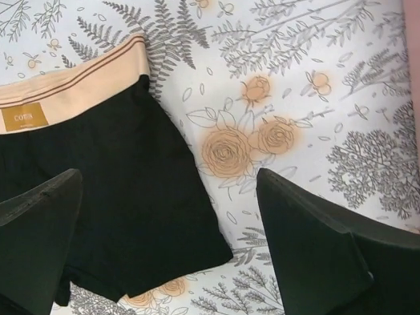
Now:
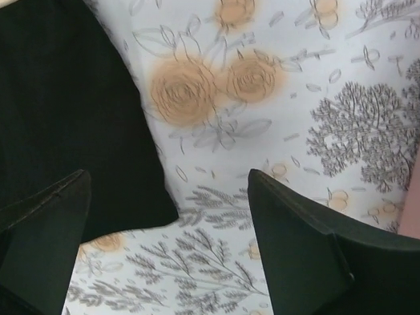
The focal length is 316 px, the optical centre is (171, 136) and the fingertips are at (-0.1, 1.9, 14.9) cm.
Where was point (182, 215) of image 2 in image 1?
[236, 255]
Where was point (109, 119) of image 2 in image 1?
[171, 177]
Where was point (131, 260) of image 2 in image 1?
[195, 304]
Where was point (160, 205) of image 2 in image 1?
[216, 246]
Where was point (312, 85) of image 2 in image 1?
[323, 136]
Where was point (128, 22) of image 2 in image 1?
[182, 107]
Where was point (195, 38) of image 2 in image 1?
[231, 112]
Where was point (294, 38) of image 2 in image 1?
[302, 104]
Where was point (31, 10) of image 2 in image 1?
[115, 106]
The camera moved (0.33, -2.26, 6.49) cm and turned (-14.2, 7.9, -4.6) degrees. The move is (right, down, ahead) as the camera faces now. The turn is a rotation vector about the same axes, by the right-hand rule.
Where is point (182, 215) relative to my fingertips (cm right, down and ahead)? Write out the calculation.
In image 1: (236, 255)
Lens distortion: small
Without the rotation = (236, 255) rotated by (14.2, -7.9, 4.6) degrees = (183, 173)
Parallax in y = 173 - 215 = -42 px
Pixels from centre = 173 - 136 = 37 px
Depth = (focal length · move down - pixels from centre · move ahead) / parallax = (316 · (-2.26) - 37 · 6.49) / (-42) = (-714.16 - 240.13) / (-42) = -954.29 / (-42) = 22.7 cm
Right of the camera = (x - centre x) · depth / focal length = (182 - 171) · 22.7 / 316 = 0.8 cm
Down from the camera = (y - centre y) · depth / focal length = (215 - 136) · 22.7 / 316 = 5.7 cm
From the fingertips = (right, down, depth) - fingertips = (0.8, 5.7, 22.7) - (-0.1, 1.9, 14.9) = (0.9, 3.8, 7.8) cm
Is that point where the fingertips would close? no
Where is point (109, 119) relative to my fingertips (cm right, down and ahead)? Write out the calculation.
In image 1: (171, 177)
Lens distortion: small
Without the rotation = (171, 177) rotated by (14.2, -7.9, 4.6) degrees = (127, 96)
Parallax in y = 96 - 119 = -23 px
Pixels from centre = 96 - 136 = -40 px
Depth = (focal length · move down - pixels from centre · move ahead) / parallax = (316 · (-2.26) - (-40) · 6.49) / (-23) = (-714.16 - (-259.6)) / (-23) = -454.56 / (-23) = 19.8 cm
Right of the camera = (x - centre x) · depth / focal length = (109 - 171) · 19.8 / 316 = -3.9 cm
Down from the camera = (y - centre y) · depth / focal length = (119 - 136) · 19.8 / 316 = -1.1 cm
From the fingertips = (right, down, depth) - fingertips = (-3.9, -1.1, 19.8) - (-0.1, 1.9, 14.9) = (-3.8, -3.0, 4.9) cm
Is that point where the fingertips would close? no
